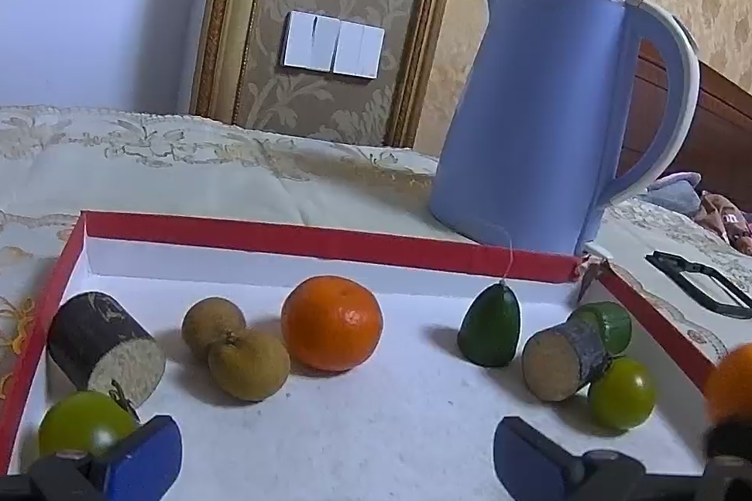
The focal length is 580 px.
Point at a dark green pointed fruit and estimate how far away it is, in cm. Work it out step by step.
Location: (491, 323)
Endpoints: (484, 365), (495, 283)
Span in the image = sqrt((495 - 484)^2 + (365 - 283)^2) = 83 px
Actual span ≈ 4.1 cm
Distance = focal length * actual span / span in the image = 580 * 4.1 / 83 = 28.7 cm
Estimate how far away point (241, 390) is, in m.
0.211
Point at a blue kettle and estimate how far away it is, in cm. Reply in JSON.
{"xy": [530, 176], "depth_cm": 42.4}
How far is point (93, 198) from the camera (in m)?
0.369
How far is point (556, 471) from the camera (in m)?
0.105
